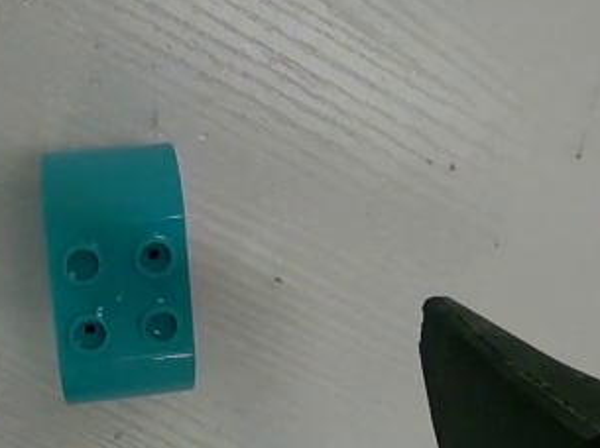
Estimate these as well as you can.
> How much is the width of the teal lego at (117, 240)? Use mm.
31 mm
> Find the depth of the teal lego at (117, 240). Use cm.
17.4 cm
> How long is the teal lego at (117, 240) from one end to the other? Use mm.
59 mm
